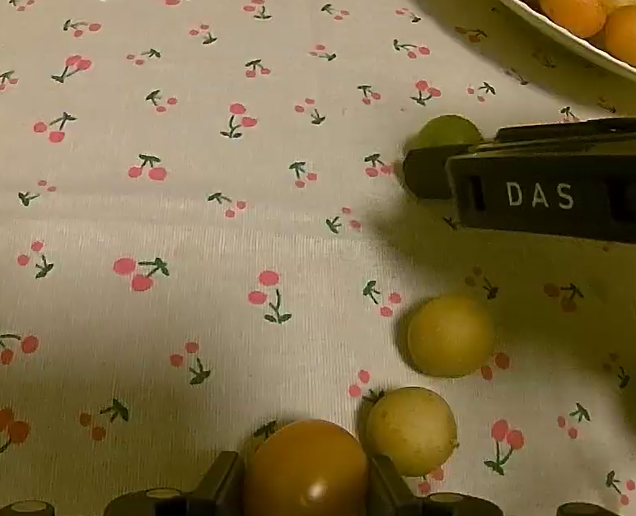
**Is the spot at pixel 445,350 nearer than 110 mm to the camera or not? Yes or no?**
No

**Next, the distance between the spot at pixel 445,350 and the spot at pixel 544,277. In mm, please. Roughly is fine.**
66 mm

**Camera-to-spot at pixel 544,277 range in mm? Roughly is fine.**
220 mm

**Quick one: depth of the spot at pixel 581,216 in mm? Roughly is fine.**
126 mm

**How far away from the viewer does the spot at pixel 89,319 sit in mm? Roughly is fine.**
176 mm

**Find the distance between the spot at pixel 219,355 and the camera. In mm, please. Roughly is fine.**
178 mm

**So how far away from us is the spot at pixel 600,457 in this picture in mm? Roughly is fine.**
185 mm

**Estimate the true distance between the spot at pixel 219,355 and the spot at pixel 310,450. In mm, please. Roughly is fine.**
52 mm

